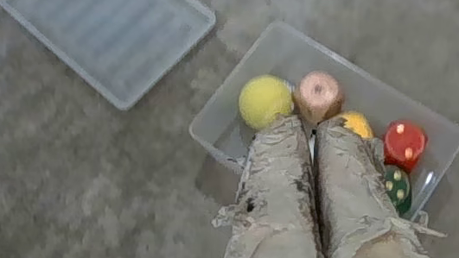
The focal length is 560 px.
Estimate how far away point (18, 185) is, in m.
0.695
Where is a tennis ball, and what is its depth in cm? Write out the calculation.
Location: (264, 93)
Edge pixels: (240, 113), (289, 86)
Span in the image = sqrt((289 - 240)^2 + (113 - 86)^2) = 56 px
Actual span: about 6.5 cm
Distance = focal length * actual span / span in the image = 560 * 6.5 / 56 = 65.0 cm
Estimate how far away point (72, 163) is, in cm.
70.0
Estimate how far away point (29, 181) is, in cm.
69.6
